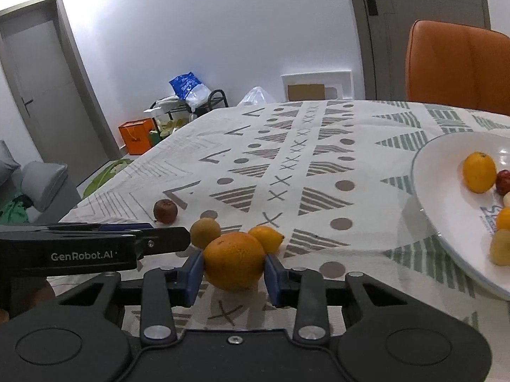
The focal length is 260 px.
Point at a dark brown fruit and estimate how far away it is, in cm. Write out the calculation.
Location: (166, 210)
Edge pixels: (153, 211), (177, 211)
Size in pixels = 177 - 153 = 24 px
True size: about 2.5 cm
Depth = focal length * true size / size in pixels = 260 * 2.5 / 24 = 27.1 cm
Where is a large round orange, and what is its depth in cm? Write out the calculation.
Location: (234, 256)
Edge pixels: (232, 232), (236, 289)
Size in pixels = sqrt((236 - 232)^2 + (289 - 232)^2) = 57 px
True size: about 3.1 cm
Depth = focal length * true size / size in pixels = 260 * 3.1 / 57 = 14.1 cm
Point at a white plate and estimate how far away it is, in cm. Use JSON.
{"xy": [444, 154], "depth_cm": 18.5}
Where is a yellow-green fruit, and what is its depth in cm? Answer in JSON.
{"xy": [205, 230], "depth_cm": 21.0}
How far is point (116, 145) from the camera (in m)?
2.56
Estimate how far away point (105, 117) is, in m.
2.43
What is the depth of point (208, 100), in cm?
172.3
